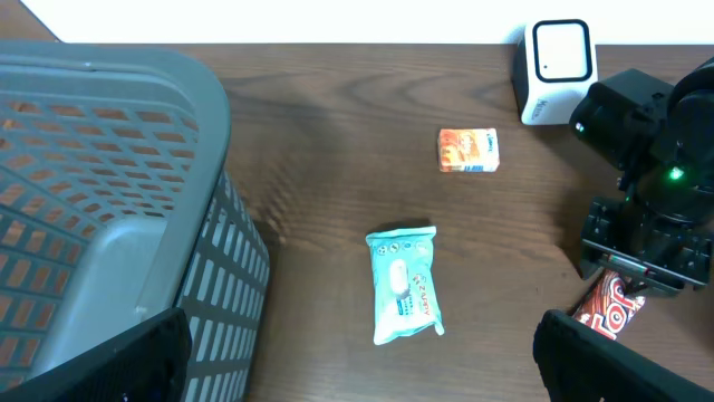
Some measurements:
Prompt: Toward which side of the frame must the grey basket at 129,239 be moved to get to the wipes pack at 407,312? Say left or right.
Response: right

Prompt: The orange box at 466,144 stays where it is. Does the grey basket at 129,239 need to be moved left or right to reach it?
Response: right

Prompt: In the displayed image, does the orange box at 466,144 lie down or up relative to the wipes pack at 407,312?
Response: up

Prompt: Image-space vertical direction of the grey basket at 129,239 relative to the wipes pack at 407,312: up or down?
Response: up

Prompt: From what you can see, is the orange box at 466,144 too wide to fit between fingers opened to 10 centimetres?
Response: nope

